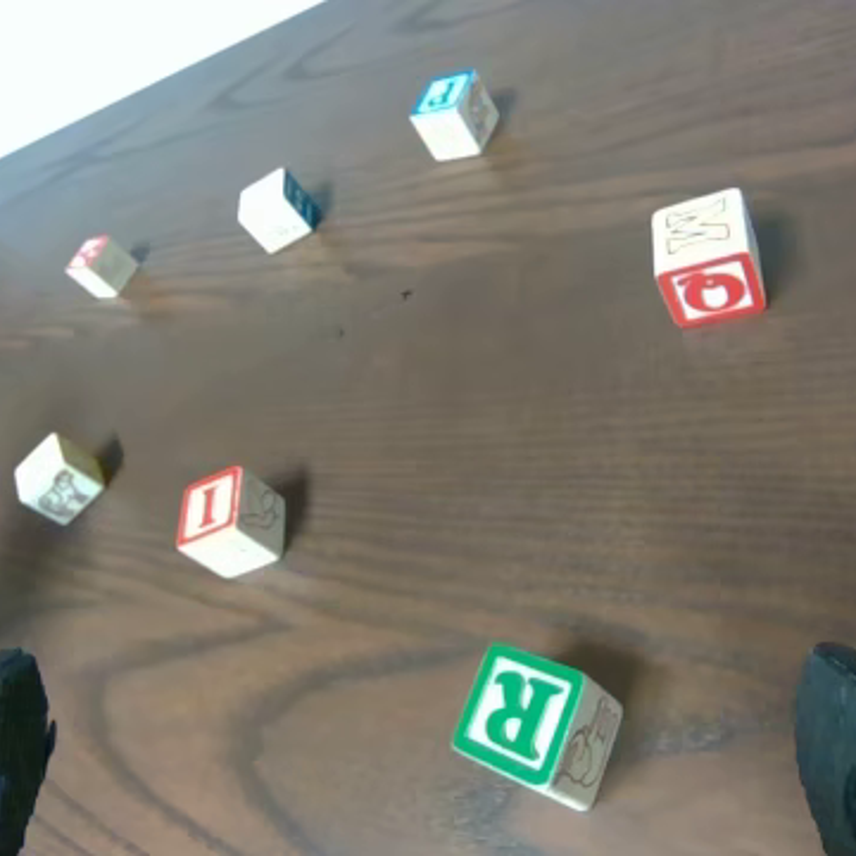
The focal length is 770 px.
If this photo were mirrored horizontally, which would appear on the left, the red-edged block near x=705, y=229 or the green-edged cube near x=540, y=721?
The red-edged block.

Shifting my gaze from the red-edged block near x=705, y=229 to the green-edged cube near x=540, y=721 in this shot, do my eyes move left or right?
Left.

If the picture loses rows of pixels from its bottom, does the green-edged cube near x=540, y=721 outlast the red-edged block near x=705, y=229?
No.

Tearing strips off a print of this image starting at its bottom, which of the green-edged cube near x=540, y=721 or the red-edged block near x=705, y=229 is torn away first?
The green-edged cube.

